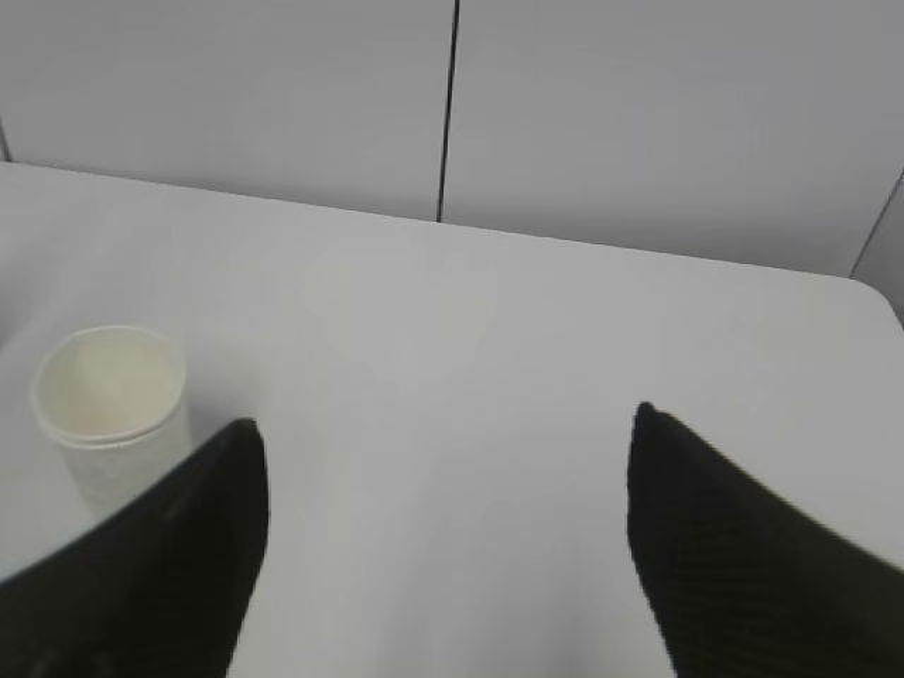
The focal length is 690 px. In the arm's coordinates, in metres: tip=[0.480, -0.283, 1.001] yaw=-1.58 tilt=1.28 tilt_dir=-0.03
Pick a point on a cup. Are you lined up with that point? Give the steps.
Cup: at (110, 410)
Spot straight below the gripper: below the image
Offset right in the image: about -0.159 m
Offset up in the image: about 0.171 m
Image right, in the arm's axes = (cos(yaw), sin(yaw)) = (cos(-1.58), sin(-1.58)) = (-0.009, -1.000)
Image up, in the arm's axes = (-sin(yaw), cos(yaw)) = (1.000, -0.009)
Move = offset right * image right + offset up * image up = -0.159 * (-0.009, -1.000) + 0.171 * (1.000, -0.009) = (0.172, 0.157) m
Target = tip + move = (0.480, -0.283) + (0.172, 0.157) = (0.652, -0.126) m
Distance to move = sqrt(0.172^2 + 0.157^2) = 0.233 m
Lined up (within 0.02 m)? 0.233 >= 0.02, so no
